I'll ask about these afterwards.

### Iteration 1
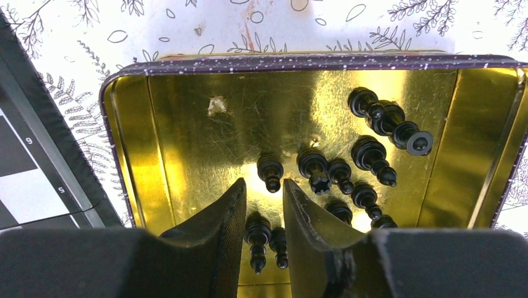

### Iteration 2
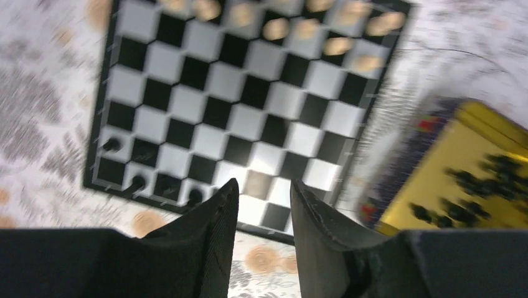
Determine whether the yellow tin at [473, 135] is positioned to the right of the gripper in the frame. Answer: yes
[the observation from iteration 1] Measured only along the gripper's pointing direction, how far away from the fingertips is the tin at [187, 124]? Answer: 2.9 cm from the fingertips.
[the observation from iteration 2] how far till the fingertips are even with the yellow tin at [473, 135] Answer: 12.6 cm forward.
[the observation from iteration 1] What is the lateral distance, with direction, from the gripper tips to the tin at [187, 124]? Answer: Should be 4.4 cm to the left.
